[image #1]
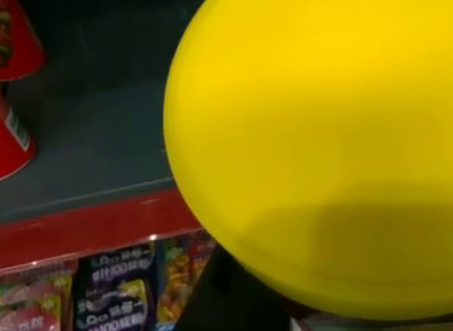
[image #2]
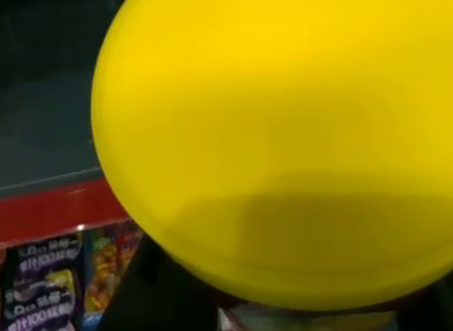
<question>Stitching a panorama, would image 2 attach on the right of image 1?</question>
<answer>yes</answer>
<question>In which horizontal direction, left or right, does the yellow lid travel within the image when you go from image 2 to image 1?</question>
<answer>right</answer>
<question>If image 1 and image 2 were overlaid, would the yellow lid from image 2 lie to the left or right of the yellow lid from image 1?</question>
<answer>left</answer>
